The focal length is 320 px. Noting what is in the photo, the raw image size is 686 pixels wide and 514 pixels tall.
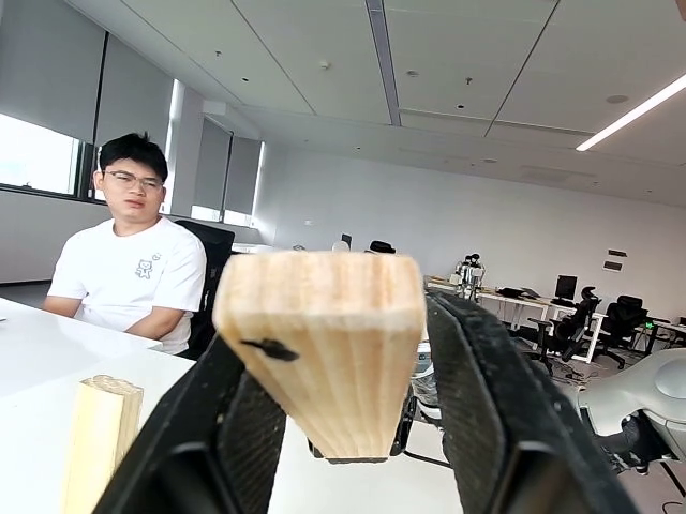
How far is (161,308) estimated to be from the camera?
3.479 feet

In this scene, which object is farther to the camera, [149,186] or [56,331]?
[149,186]

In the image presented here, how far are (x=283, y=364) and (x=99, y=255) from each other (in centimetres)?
128.4

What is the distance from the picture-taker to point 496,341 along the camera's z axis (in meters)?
0.06

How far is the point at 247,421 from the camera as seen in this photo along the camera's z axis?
61mm

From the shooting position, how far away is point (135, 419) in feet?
0.75

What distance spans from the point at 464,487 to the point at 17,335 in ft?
3.38

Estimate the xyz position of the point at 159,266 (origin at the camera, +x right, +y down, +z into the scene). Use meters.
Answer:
(-0.641, -0.040, 1.070)

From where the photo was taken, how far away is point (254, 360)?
0.204 feet

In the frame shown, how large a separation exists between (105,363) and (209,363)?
0.82 m

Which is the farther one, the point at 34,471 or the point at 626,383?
the point at 34,471

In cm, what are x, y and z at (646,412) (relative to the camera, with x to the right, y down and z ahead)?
(25.9, 11.9, 28.5)

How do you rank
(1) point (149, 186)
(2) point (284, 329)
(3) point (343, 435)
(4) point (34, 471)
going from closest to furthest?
1. (2) point (284, 329)
2. (3) point (343, 435)
3. (4) point (34, 471)
4. (1) point (149, 186)

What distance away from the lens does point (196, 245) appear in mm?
1149

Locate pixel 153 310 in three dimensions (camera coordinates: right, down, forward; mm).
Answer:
(-652, 103, 1060)

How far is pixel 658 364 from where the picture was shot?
29.7cm

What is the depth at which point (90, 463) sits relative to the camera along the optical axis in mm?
219

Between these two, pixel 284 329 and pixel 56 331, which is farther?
pixel 56 331

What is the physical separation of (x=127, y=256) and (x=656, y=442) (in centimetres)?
128.7

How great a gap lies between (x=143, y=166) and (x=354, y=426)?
1.19m

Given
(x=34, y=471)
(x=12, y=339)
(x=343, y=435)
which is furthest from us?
(x=12, y=339)

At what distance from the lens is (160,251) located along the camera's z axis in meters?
1.08

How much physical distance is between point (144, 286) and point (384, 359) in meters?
1.21
